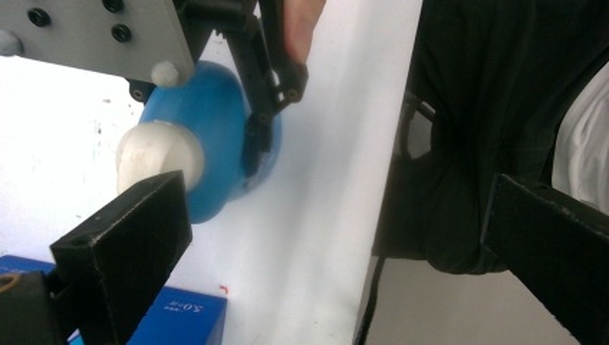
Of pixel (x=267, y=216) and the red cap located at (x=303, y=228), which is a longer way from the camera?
Red cap not found
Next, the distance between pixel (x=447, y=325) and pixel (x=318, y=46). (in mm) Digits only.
1075
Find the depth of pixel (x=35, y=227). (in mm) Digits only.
329
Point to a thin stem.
Thin stem not visible
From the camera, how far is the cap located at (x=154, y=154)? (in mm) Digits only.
116
